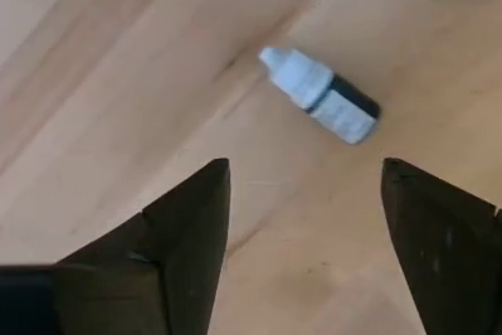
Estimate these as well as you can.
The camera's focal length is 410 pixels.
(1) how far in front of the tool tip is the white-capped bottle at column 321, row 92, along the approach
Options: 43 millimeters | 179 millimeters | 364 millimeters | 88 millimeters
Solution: 43 millimeters
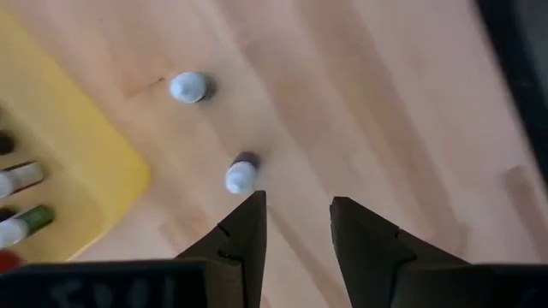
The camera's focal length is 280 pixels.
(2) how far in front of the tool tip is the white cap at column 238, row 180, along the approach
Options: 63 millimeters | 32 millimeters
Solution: 63 millimeters
